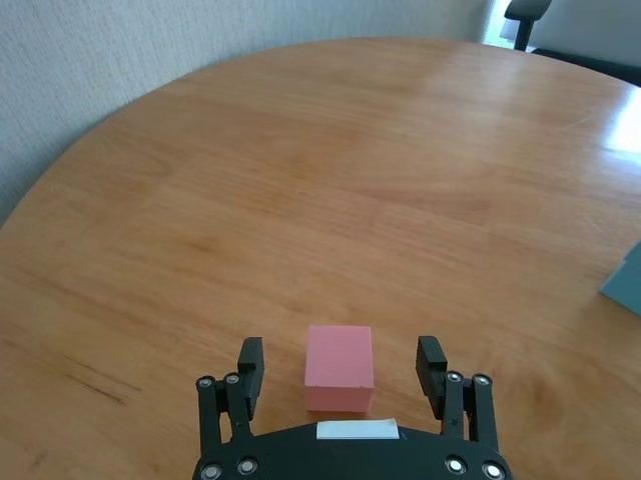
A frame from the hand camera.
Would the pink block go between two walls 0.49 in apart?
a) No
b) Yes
a
